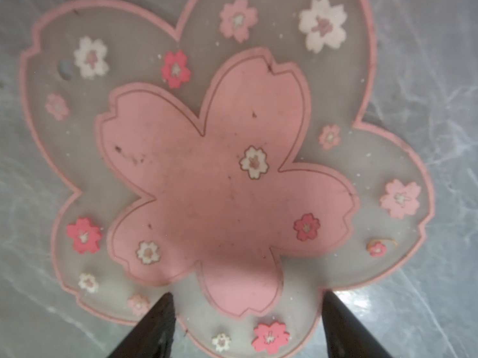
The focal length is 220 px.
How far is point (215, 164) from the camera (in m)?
0.079
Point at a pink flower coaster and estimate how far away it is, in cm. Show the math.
Pixel: (214, 179)
Endpoints: (65, 202), (401, 140)
Size in the image = √((401 - 65)² + (202 - 140)²) = 342 px
True size ≈ 13.1 cm
Depth = focal length · true size / size in the image = 220 · 13.1 / 342 = 8.4 cm
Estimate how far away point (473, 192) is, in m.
0.083
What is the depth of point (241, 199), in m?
0.082
